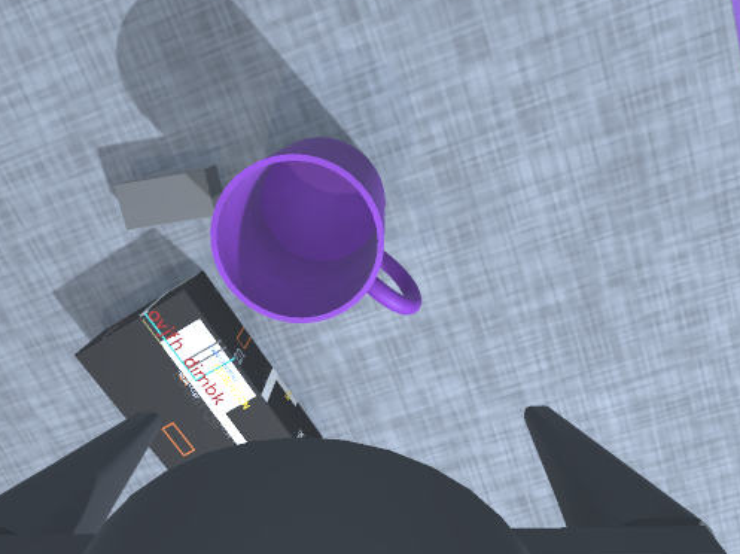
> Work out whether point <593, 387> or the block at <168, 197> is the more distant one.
Point <593, 387> is the farther one.
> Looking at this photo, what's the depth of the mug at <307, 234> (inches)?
About 14.7 inches.
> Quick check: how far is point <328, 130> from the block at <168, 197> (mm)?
Around 105 millimeters.
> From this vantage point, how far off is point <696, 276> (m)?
Somewhere near 0.377 meters.
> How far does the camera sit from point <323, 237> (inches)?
Estimated at 14.7 inches.
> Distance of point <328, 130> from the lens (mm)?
Maybe 356 millimeters.
